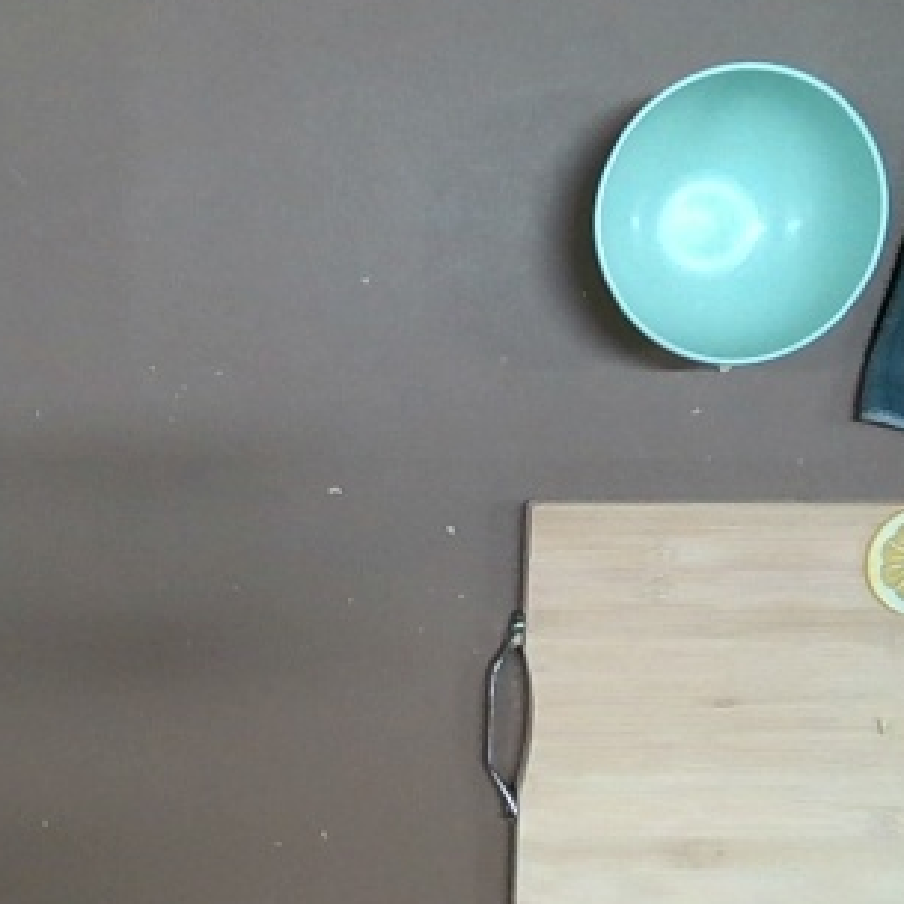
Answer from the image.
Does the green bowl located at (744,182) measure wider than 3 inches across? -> yes
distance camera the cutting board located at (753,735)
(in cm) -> approx. 61.0 centimeters
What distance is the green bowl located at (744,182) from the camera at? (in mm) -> approx. 555 millimeters
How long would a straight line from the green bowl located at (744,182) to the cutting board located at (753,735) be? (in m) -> approx. 0.284 meters
